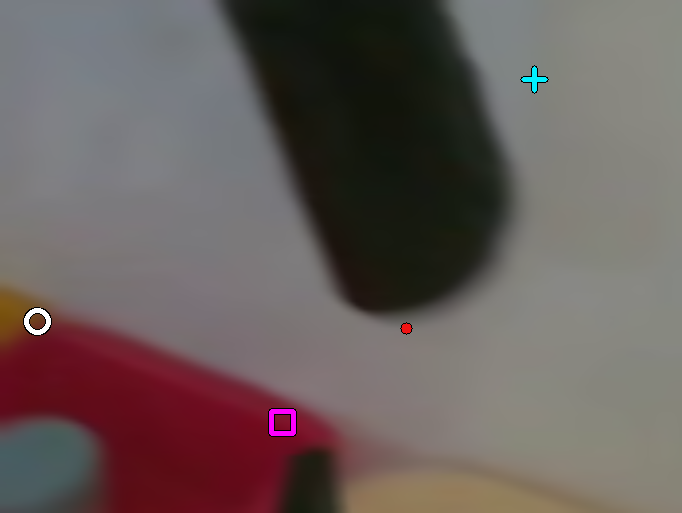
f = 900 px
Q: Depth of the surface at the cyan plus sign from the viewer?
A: The range from the camera to the surface at the cyan plus sign is 29.8 cm.
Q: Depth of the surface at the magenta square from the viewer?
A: The distance from the camera to the surface at the magenta square is 41.8 cm.
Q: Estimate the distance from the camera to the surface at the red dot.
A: The z-distance from the camera to the surface at the red dot is 38.1 cm.
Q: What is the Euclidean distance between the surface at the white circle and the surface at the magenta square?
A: The estimated distance from the surface at the magenta square to the surface at the white circle is 14.9 cm.
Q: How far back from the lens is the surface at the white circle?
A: The surface at the white circle is at a depth of 48.5 cm.
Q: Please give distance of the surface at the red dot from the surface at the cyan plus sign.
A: The distance of the surface at the red dot from the surface at the cyan plus sign is about 12.8 cm.
